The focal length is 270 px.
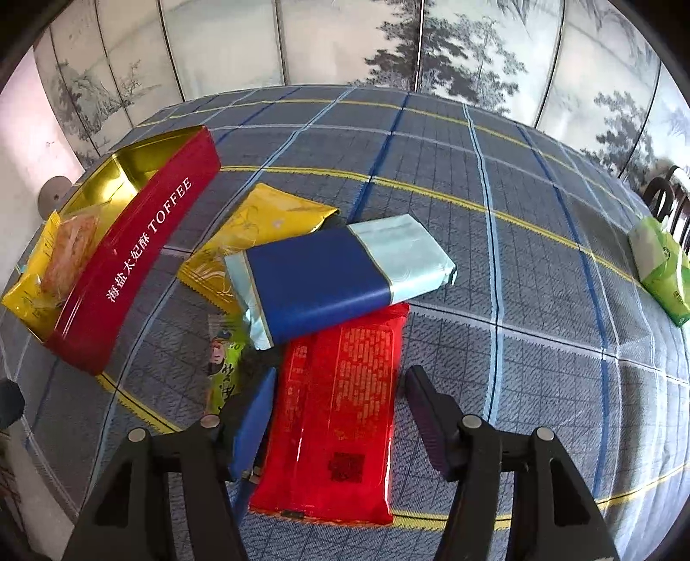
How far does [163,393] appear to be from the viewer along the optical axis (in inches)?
4.60

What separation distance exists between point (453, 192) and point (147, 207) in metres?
0.24

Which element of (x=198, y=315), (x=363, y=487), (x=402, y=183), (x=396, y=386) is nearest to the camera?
(x=363, y=487)

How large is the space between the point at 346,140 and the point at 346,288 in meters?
0.20

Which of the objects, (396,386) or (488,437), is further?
(396,386)

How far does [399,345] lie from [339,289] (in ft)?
0.13

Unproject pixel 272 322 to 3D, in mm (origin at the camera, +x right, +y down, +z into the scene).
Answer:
(-28, 10, 106)

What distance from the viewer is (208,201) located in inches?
7.85

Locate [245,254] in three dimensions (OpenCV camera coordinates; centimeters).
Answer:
(-4.8, -2.2, 12.8)

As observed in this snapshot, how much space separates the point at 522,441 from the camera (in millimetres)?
62

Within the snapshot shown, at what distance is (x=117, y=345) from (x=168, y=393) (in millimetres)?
62

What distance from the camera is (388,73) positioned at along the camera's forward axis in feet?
2.10

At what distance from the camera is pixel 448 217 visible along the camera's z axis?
180 mm

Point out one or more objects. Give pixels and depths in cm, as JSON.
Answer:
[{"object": "blue packet", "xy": [328, 276], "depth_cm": 12.3}]

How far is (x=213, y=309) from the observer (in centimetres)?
14.4

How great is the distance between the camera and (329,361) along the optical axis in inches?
4.55

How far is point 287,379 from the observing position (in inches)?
4.40

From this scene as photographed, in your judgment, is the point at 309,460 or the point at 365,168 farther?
the point at 365,168
